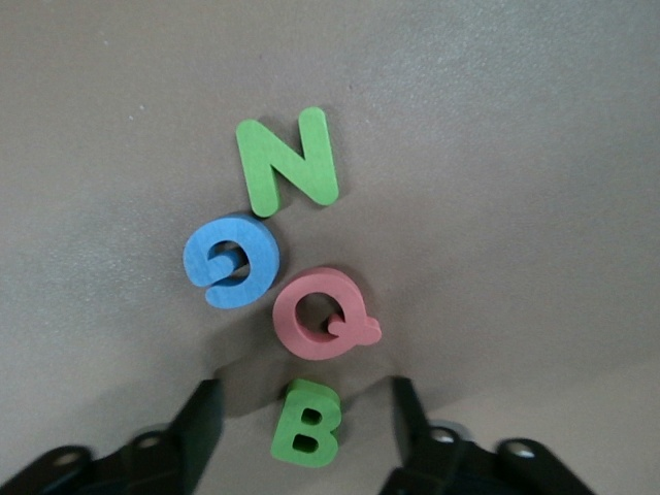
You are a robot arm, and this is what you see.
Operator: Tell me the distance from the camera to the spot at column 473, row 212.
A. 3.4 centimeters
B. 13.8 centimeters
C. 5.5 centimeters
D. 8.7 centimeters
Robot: B.
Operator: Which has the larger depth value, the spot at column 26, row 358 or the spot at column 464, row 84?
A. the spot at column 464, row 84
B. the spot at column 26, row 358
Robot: B.
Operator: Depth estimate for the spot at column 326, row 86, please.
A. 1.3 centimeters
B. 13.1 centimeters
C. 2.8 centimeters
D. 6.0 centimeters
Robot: B.
